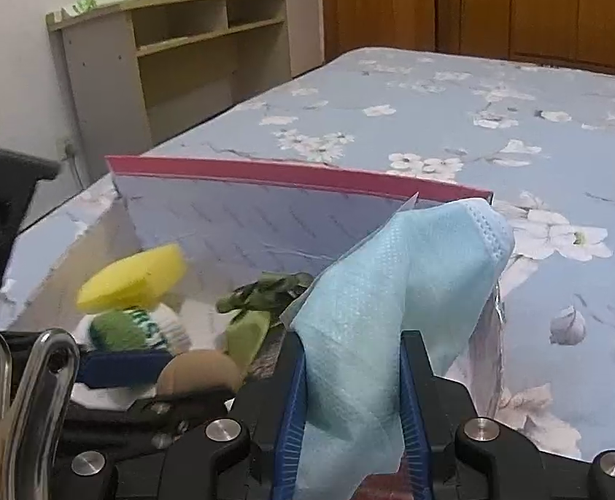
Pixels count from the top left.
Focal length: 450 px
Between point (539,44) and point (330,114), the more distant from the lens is point (539,44).
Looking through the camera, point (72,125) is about 146.5cm away.
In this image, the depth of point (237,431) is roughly 8.2cm.
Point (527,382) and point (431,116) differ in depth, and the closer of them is point (527,382).
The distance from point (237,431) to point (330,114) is 65.0cm.
